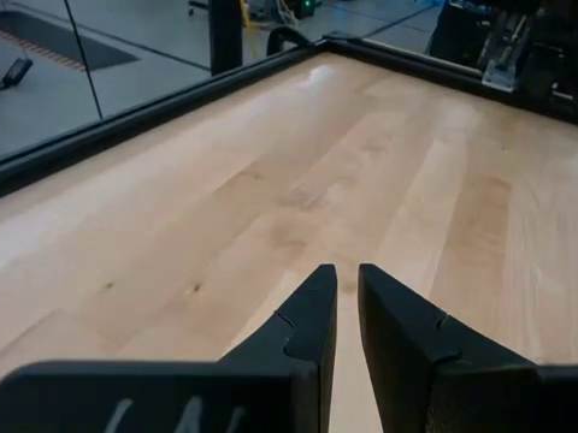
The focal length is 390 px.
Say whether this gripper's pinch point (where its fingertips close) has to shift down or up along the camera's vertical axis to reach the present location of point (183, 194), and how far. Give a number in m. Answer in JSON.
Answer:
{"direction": "up", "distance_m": 0.038}

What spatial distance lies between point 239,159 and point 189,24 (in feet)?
13.788

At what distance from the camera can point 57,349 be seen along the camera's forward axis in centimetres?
20.5

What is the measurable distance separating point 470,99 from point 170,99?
0.467 meters

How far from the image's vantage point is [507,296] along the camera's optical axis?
27.1cm

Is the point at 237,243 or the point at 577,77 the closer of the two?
the point at 237,243

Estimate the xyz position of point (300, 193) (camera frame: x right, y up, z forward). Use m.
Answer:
(0.010, 0.021, 0.344)

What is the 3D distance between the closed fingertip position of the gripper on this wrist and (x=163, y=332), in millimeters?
147

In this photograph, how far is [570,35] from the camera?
0.547m

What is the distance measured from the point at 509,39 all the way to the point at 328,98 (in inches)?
14.78

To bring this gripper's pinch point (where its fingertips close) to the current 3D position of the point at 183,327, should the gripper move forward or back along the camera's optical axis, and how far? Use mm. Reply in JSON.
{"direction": "forward", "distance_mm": 115}

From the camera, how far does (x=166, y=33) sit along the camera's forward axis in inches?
144.41

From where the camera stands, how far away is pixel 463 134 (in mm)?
500

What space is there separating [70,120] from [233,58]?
113.4cm

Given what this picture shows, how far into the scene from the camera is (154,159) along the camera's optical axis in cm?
35.7

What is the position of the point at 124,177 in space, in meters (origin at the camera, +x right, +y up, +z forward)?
(-0.136, 0.032, 0.331)

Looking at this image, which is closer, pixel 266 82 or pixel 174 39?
pixel 266 82

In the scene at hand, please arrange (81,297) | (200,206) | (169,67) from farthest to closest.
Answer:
1. (169,67)
2. (200,206)
3. (81,297)

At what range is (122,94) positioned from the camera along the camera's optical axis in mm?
2499

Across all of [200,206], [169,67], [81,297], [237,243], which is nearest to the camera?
[81,297]

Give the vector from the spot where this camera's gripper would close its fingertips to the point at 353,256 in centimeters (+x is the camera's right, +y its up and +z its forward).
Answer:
(3.1, -1.0, 17.8)

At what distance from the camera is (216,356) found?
211mm

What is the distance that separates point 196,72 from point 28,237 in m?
2.974

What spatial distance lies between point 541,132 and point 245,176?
454 millimetres

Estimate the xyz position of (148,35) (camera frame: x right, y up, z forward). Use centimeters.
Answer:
(-123.9, 160.5, 352.5)

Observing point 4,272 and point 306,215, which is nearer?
point 4,272

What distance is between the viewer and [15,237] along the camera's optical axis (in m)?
0.263
